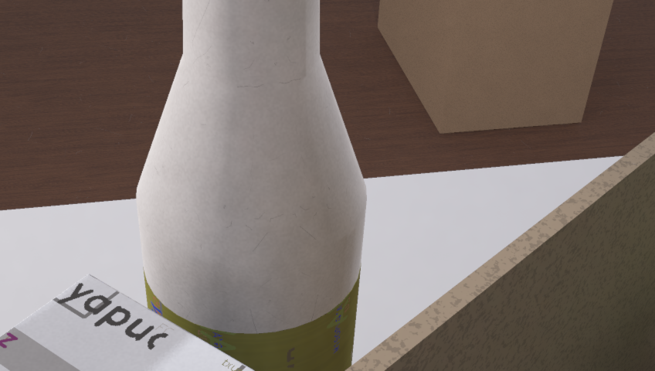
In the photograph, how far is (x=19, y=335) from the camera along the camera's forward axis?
0.18 meters

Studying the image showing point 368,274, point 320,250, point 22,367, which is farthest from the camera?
point 368,274

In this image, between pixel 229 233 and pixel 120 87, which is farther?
pixel 120 87

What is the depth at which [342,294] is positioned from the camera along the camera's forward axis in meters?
0.22

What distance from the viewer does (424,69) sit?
1700mm

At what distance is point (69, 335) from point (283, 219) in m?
0.05

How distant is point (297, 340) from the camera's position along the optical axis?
21.5cm

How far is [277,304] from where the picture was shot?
20.5 centimetres

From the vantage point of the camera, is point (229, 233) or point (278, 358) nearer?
point (229, 233)

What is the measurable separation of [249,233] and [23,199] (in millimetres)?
1321

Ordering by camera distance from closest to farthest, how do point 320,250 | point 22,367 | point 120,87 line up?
point 22,367 → point 320,250 → point 120,87

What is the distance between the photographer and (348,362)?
246 millimetres

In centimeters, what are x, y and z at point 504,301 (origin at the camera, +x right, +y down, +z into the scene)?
(3.3, 2.1, 15.6)

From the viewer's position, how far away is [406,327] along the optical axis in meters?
0.14

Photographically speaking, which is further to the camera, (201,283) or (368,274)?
(368,274)

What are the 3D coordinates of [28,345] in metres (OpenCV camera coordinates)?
(-0.065, 0.035, 0.183)

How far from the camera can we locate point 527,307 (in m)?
0.17

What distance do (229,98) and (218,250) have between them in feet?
0.12

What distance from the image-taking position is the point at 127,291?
384mm

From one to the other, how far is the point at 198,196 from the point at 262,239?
0.059ft

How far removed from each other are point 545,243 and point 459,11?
1.39 m

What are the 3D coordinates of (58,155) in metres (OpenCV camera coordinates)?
(-0.490, -0.054, 1.528)
